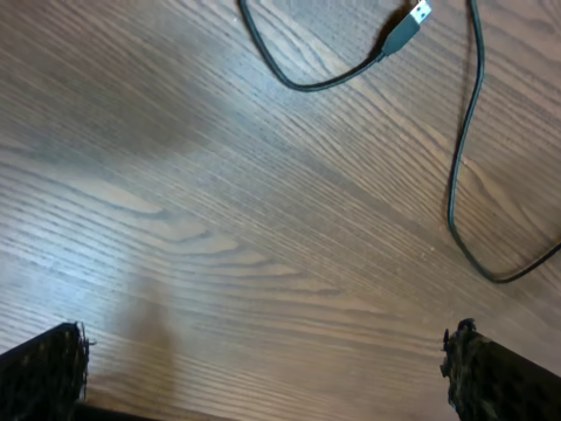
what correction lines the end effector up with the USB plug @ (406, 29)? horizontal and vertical 3.8 inches to the right and 2.7 inches up, then it's aligned.
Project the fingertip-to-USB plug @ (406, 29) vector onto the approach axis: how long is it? Roughly 8.9 inches ahead of the tips.
